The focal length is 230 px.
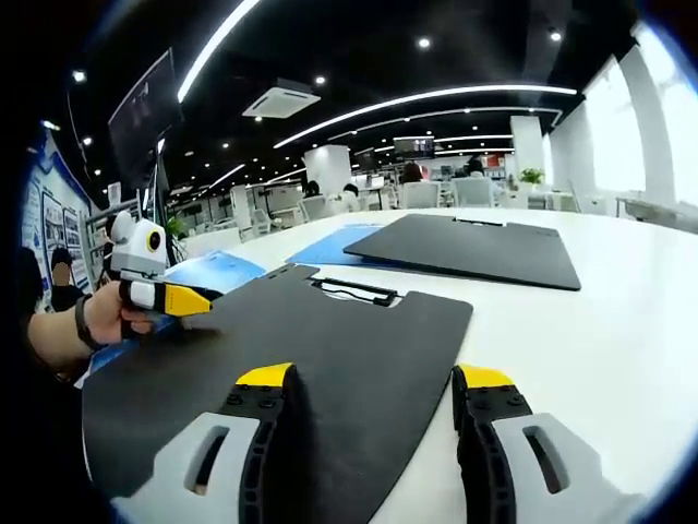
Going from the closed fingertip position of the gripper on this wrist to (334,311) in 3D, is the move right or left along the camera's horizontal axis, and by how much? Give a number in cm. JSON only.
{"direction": "left", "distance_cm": 4.6}

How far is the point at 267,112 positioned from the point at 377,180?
2248mm

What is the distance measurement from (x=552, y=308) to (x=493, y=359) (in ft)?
0.311

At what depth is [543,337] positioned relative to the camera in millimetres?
135

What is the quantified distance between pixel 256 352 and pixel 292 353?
0.029m

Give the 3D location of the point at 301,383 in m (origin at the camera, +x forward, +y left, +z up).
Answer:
(0.121, 0.044, -0.072)

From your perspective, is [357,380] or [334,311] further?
[334,311]

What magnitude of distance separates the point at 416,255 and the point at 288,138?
216.85 inches

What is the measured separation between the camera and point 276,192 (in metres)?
5.291

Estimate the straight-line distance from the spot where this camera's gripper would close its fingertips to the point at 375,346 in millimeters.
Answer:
25

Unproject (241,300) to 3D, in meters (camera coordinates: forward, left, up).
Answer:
(0.226, 0.148, -0.040)

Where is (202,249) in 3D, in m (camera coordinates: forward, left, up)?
(1.692, 1.582, 0.141)

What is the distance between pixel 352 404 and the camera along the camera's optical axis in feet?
0.348

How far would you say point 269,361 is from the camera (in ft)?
0.447

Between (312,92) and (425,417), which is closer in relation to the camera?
(425,417)

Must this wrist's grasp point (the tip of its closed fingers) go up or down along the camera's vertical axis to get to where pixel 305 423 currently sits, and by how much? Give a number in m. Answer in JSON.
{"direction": "down", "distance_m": 0.025}

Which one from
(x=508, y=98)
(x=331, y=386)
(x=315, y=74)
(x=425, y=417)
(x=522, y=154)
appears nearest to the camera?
(x=425, y=417)

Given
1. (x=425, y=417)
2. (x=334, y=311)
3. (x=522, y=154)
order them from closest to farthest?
1. (x=425, y=417)
2. (x=334, y=311)
3. (x=522, y=154)

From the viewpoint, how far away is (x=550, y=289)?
19.3 centimetres

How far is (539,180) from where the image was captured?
106.41 inches

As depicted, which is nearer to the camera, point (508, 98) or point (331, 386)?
point (331, 386)

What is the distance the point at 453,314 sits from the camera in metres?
0.175

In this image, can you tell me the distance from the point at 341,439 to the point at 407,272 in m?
0.231

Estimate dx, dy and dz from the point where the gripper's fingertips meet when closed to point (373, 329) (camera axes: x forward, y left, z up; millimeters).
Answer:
(40, 12, 7)

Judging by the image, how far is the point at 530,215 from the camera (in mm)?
657

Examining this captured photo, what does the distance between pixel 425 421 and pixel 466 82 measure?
4535mm

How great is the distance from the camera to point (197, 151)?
3495 mm
